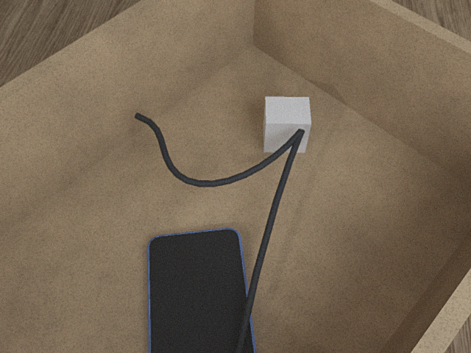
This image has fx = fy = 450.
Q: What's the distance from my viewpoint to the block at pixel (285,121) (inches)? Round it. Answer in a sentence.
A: The camera is 15 in from the block at pixel (285,121).
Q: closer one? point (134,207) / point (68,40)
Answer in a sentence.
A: That's point (134,207).
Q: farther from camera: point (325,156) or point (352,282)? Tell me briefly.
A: Probably point (325,156).
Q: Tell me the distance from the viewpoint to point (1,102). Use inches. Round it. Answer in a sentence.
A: Point (1,102) sits about 12 in away.
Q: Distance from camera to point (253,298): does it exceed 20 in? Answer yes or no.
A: no
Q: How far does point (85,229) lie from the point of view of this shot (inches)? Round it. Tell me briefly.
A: About 15 in from the camera.
